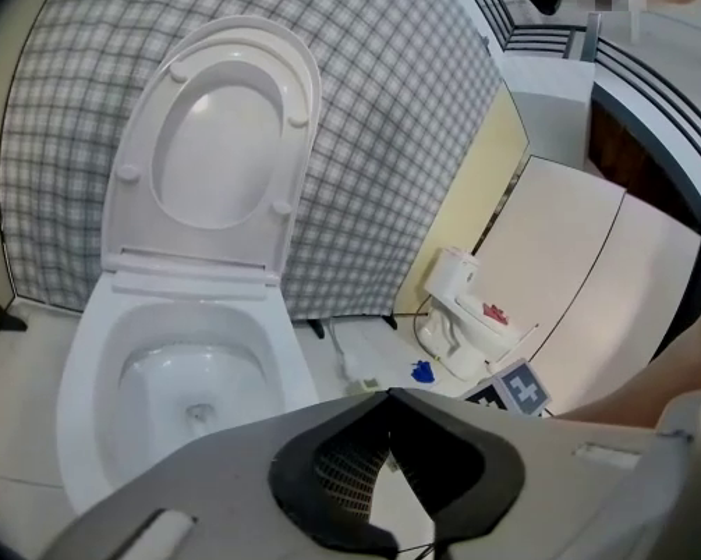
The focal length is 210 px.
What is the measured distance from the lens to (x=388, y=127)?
2.249ft

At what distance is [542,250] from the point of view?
1173 millimetres

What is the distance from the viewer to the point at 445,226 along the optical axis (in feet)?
3.895

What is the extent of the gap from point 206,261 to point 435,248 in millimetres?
1205

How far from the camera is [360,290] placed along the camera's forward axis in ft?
3.656

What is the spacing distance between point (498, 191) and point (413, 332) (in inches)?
48.19

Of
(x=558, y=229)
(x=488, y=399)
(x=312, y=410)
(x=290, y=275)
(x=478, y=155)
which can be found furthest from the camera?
(x=558, y=229)

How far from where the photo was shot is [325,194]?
0.734 m

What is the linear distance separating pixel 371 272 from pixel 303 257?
39.0cm

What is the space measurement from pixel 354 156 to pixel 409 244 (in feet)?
1.886

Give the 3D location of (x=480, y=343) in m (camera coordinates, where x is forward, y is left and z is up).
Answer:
(1.005, -0.709, -0.356)

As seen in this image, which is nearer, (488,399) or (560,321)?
(488,399)

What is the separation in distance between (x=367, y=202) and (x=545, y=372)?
1.628 meters

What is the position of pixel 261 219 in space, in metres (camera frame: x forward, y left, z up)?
(0.411, 0.183, 0.122)

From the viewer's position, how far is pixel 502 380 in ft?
0.554

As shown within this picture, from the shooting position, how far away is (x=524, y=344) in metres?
1.191

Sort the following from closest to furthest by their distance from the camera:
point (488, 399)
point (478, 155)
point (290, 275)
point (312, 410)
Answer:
point (312, 410) < point (488, 399) < point (290, 275) < point (478, 155)

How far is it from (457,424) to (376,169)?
86.2 cm

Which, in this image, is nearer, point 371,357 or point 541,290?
point 371,357

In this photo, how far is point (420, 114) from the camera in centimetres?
70.3

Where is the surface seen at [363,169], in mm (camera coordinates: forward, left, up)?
(743, -41, 420)

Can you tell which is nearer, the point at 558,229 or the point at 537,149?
the point at 558,229

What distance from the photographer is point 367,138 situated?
678 millimetres
